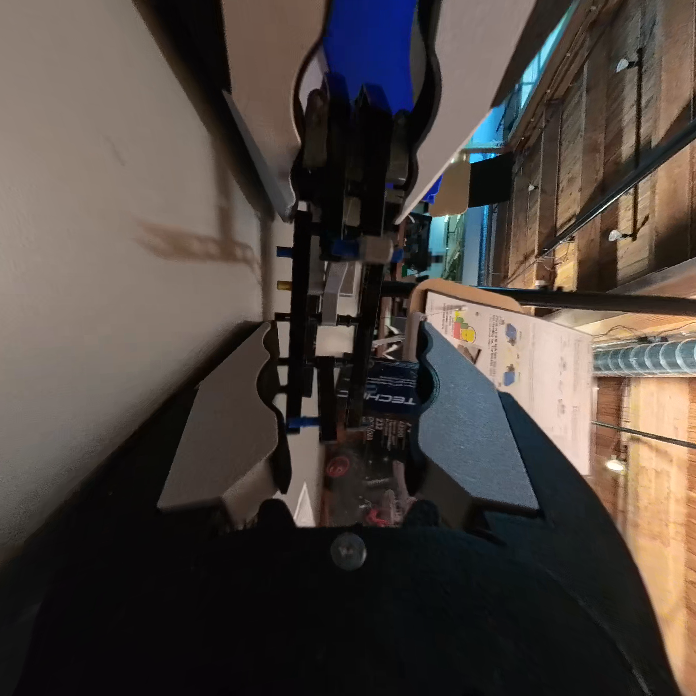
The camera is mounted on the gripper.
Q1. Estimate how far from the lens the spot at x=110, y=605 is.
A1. It's roughly 0.047 meters from the lens.

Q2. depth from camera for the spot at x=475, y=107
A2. About 0.098 meters.

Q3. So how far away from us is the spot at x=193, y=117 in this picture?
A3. 0.088 meters.

